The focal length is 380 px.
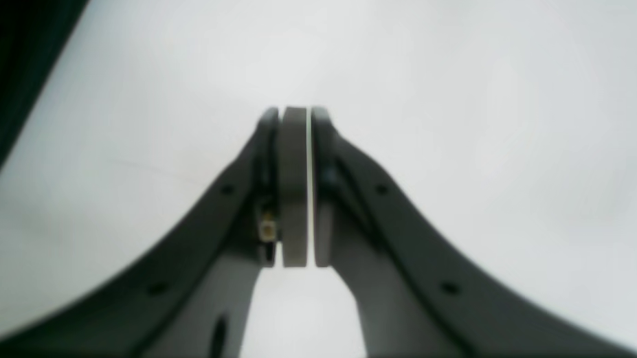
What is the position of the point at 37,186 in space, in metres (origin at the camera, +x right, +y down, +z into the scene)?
(-0.179, 0.005, 0.234)

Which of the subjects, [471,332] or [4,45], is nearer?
[471,332]

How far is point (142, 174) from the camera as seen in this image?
23.0 centimetres

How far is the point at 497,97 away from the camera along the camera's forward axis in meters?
0.225

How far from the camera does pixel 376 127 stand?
0.745ft

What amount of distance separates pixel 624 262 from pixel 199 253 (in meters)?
0.258

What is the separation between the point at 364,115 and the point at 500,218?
101 millimetres

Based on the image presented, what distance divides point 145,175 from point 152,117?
0.118ft

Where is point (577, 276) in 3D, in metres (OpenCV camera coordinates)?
(0.151, 0.057, 0.229)

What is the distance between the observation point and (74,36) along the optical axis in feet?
0.745

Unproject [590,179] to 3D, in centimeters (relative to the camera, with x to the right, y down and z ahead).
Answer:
(15.9, 0.0, 22.5)

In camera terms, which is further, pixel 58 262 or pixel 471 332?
pixel 58 262

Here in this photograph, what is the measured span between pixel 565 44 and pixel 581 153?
0.065 m

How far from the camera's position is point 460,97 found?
0.740 ft

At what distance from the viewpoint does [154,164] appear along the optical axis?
0.230 meters

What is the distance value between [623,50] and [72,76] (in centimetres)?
33.5

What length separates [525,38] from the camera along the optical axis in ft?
0.728

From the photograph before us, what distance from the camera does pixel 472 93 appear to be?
0.738 ft

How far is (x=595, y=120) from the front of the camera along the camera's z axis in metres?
0.223

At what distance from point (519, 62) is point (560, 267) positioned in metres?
0.123
